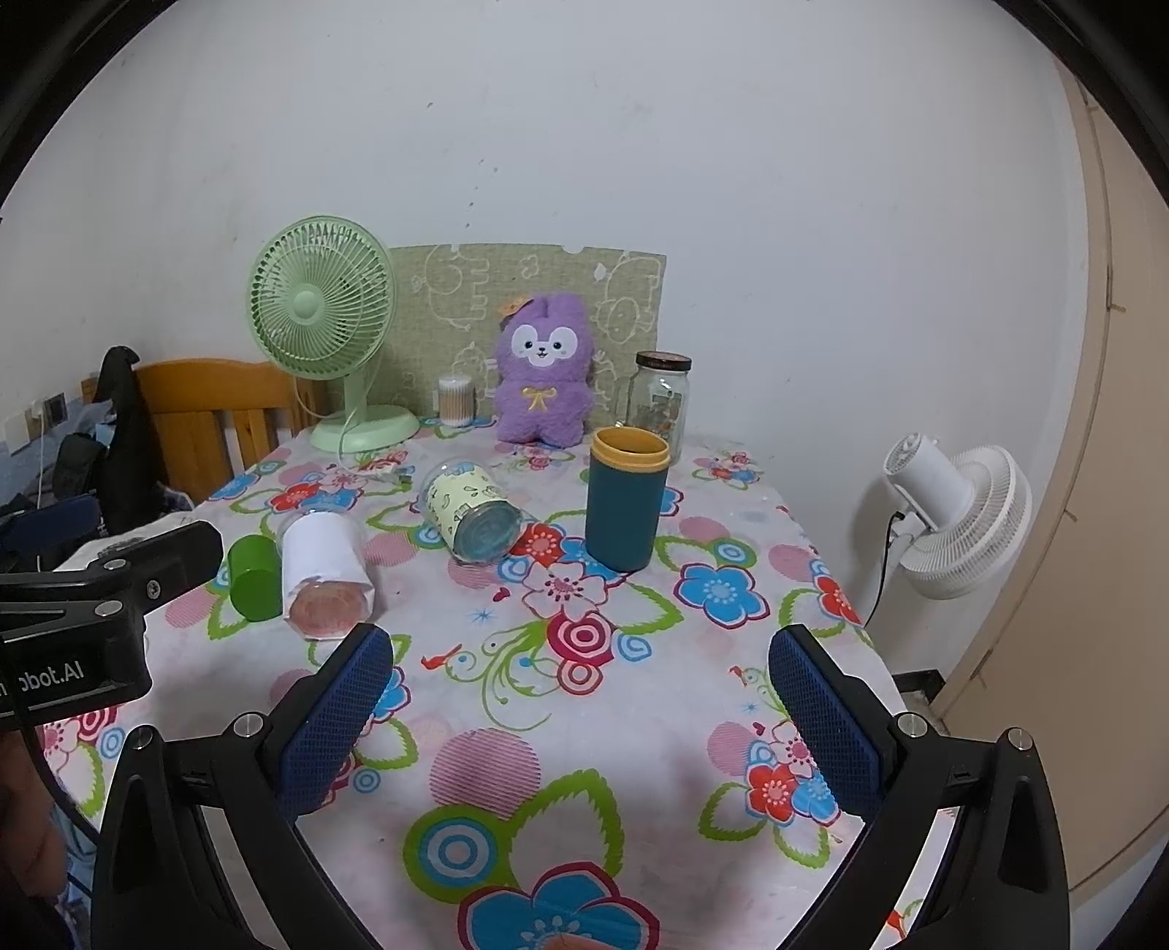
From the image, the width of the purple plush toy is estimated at 125 millimeters.
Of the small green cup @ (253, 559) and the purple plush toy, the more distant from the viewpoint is the purple plush toy.
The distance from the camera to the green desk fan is 430 millimeters.
